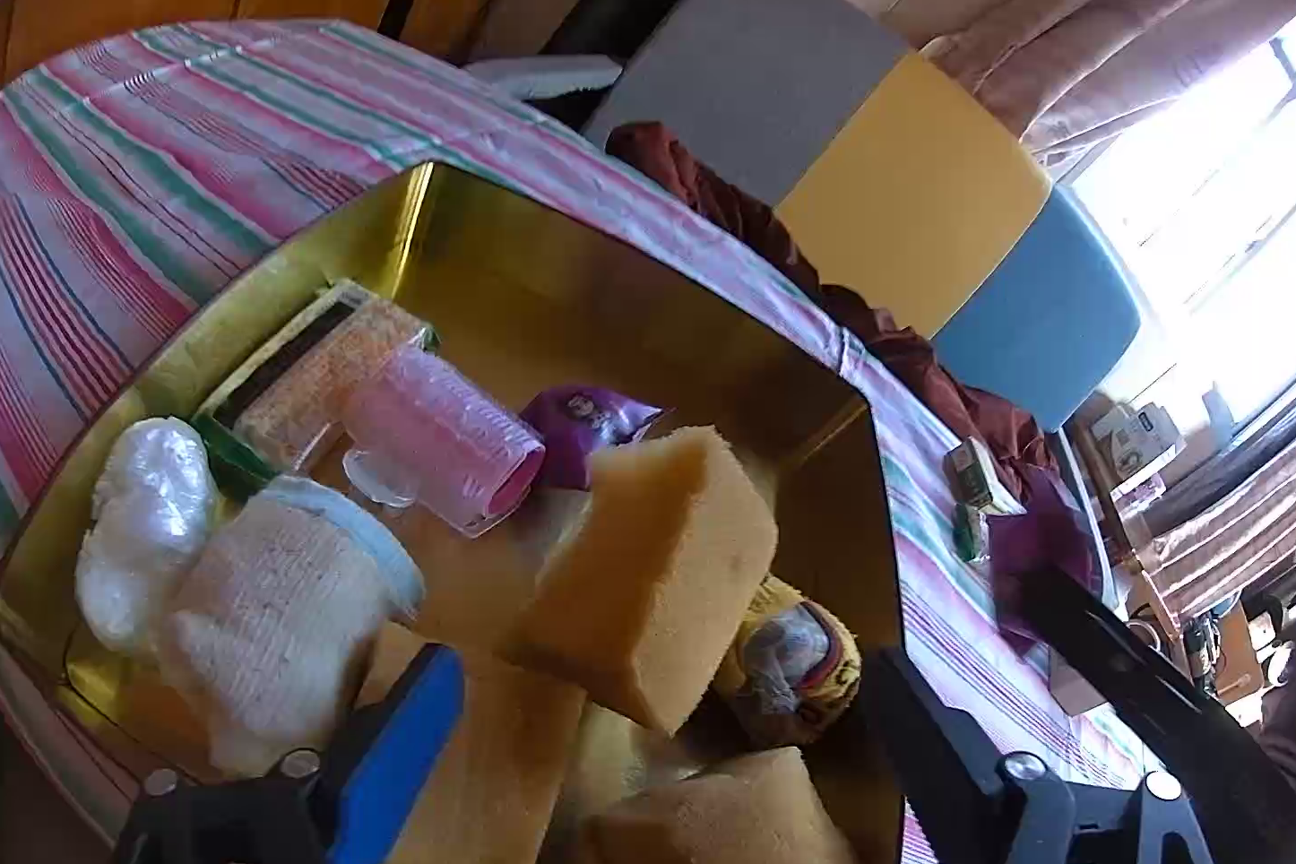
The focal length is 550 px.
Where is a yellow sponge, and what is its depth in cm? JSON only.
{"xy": [636, 610], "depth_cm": 12.7}
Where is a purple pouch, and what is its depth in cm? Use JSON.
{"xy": [576, 420], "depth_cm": 19.5}
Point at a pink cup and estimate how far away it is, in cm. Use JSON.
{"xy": [437, 444], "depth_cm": 16.5}
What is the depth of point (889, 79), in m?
0.688
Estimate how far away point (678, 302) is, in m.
0.274
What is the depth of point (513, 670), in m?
0.131
